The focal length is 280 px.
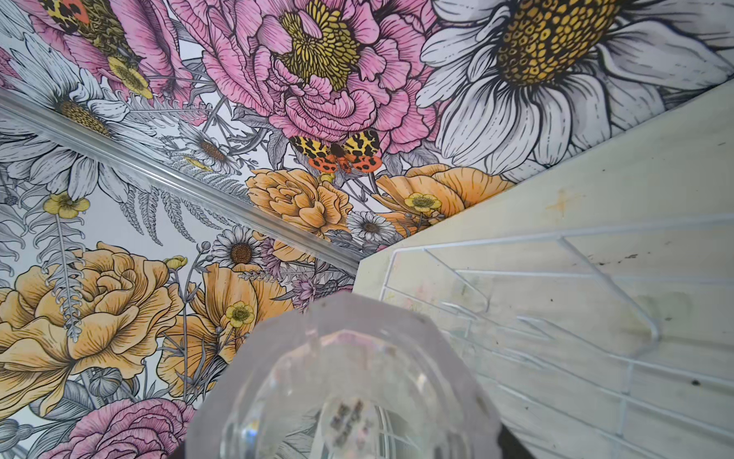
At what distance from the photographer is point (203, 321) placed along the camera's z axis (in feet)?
1.988

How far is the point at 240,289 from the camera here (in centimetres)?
66.3

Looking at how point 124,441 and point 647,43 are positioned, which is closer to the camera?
point 647,43

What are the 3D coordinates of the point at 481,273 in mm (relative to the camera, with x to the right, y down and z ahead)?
(153, 56, 378)

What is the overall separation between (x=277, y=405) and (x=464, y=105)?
0.349 metres

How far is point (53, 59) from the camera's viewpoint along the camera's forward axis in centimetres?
44.0

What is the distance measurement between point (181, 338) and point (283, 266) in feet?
0.904

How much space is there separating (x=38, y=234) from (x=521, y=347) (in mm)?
859

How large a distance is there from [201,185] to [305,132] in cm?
38.6

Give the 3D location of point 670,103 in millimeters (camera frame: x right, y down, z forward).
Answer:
(282, -109, 287)

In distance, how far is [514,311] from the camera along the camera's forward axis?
0.314 m

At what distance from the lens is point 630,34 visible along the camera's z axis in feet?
0.826

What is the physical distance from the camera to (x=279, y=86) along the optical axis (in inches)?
14.90

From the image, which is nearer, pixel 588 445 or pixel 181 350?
pixel 588 445

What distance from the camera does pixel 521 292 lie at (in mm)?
317

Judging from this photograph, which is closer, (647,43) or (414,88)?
(647,43)

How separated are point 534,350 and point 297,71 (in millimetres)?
396

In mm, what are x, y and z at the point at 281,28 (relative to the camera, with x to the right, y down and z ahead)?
(-95, -205, 314)

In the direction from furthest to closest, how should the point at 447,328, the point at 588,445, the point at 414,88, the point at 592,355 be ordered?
the point at 447,328
the point at 414,88
the point at 592,355
the point at 588,445

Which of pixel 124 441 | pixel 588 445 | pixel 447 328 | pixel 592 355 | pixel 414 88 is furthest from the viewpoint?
pixel 124 441

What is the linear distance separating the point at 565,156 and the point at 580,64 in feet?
0.371

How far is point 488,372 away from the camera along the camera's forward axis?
1.010 ft

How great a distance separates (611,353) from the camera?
8.94 inches
